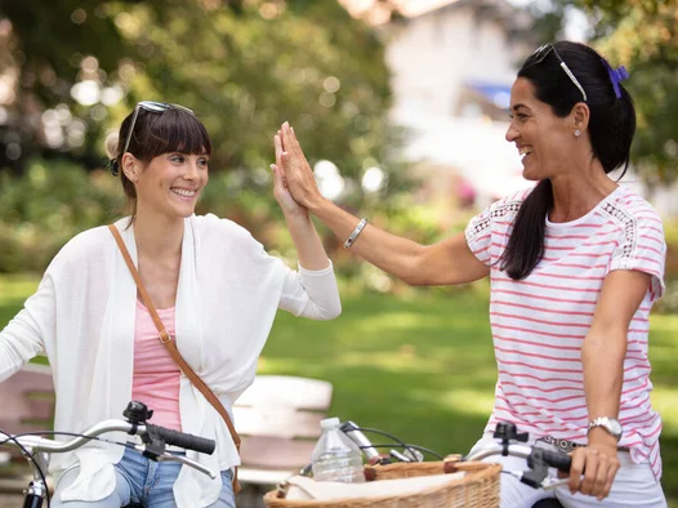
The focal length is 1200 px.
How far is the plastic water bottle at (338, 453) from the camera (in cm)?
298.4
